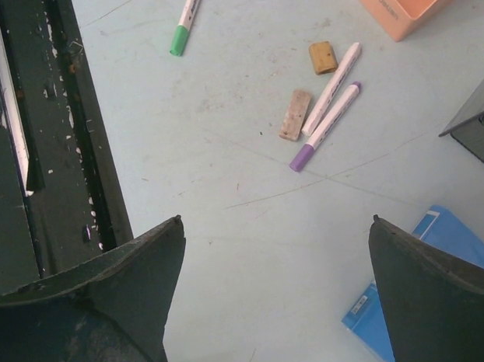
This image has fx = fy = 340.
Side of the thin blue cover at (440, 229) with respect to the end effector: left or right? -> right
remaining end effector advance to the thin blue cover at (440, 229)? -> ~101 mm
